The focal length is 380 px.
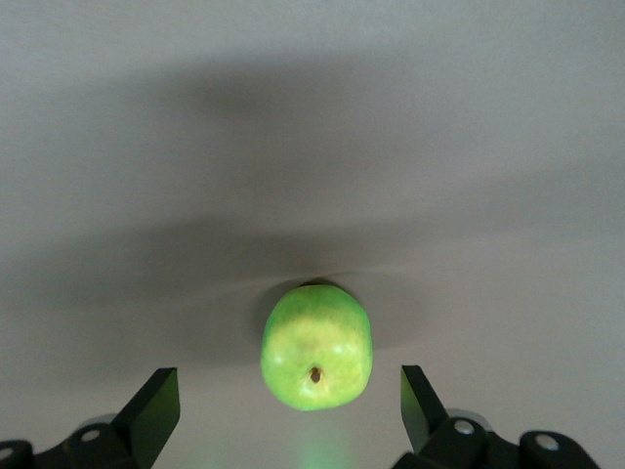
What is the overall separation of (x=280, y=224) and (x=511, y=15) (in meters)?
0.176

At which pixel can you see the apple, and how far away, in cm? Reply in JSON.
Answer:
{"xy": [317, 346], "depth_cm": 23.4}

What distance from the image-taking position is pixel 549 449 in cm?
9.2

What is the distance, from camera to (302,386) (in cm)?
24.3

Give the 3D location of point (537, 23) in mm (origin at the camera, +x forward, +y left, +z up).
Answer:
(196, -117, 111)

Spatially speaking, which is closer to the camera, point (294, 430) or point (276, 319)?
point (276, 319)

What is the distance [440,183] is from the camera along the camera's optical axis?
24.1cm

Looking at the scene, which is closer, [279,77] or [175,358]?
[279,77]

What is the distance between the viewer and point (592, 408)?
0.354 metres

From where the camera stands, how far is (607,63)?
20.5 cm

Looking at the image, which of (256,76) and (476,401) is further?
(476,401)

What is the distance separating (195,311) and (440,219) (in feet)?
0.644

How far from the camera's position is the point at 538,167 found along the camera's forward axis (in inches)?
9.26

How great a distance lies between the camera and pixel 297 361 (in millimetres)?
236

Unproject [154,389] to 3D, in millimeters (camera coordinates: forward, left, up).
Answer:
(129, 55, -53)

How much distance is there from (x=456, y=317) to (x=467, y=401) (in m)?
0.108

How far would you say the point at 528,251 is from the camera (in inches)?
10.48

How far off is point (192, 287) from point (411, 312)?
0.169 meters
